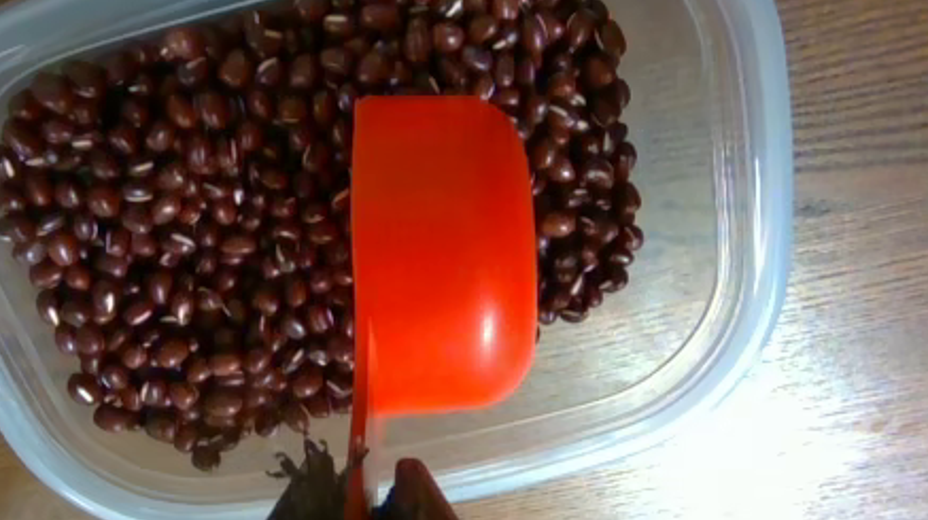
**Question:** how much further does the gripper need to advance to be level with the container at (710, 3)
A rough figure will do. Reply in plain English.
**Answer:** Depth-wise, along the approach, the container lies in front of the fingers by 5 centimeters.

**Question:** What's the left-right and up-down distance between where the gripper is pointing and the container? A rough figure will do. Reply in plain English.
**Answer:** To line the gripper up with the container, it should move 6 centimeters to the right and 6 centimeters up.

